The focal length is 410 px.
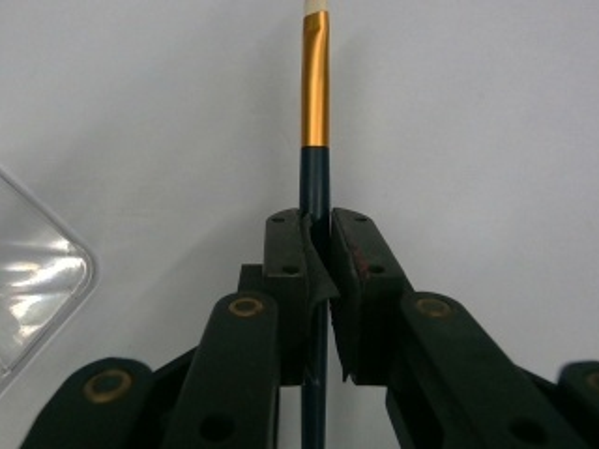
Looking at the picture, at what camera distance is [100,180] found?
0.420 feet

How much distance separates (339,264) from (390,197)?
0.050 metres

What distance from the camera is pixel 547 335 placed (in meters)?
0.129

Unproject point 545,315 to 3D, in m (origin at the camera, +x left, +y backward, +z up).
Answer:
(-0.076, -0.130, -0.028)

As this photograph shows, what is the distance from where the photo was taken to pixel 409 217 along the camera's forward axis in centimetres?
13.1

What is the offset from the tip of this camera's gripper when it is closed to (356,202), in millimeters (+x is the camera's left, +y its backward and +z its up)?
(-15, -17, 14)

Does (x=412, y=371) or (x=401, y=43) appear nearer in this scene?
(x=412, y=371)

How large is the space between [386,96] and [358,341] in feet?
0.290

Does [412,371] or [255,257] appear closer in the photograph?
[412,371]

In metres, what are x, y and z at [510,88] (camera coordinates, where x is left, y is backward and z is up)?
(-0.069, -0.137, 0.045)

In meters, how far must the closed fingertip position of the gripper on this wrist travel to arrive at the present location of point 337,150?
0.038

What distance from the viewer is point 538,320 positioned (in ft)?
0.425

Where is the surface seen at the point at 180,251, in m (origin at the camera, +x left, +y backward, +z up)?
(0.038, -0.127, -0.009)

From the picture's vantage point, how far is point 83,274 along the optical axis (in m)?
0.124

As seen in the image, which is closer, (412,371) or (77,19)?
(412,371)

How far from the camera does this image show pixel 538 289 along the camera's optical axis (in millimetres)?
131

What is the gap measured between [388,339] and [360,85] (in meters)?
0.089

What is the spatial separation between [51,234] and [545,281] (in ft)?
0.513

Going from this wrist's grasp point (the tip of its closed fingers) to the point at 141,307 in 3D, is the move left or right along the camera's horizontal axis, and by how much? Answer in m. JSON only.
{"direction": "left", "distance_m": 0.052}

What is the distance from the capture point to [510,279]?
131 millimetres

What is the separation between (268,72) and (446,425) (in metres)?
0.115

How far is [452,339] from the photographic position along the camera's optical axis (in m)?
0.064

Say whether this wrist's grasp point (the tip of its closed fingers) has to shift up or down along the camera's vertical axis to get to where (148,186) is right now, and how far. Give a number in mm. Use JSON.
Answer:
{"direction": "up", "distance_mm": 20}

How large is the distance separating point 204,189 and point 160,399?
7.9 centimetres

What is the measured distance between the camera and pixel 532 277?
0.429 feet
